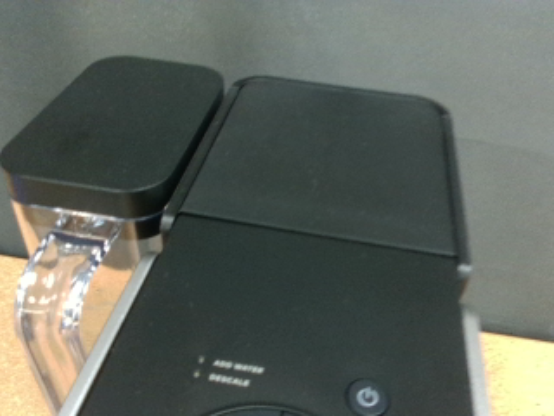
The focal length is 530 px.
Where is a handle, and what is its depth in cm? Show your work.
Position in the image: (54, 281)
Edges: (36, 379), (81, 213)
Span in pixels = √((81 − 36)² + (379 − 213)²) = 172 px
True span ≈ 7.9 cm
Distance from the camera = focal length × true span / span in pixels = 530 × 7.9 / 172 = 24.3 cm
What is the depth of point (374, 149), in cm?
25.2
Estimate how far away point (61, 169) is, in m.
0.225
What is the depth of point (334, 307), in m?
0.178
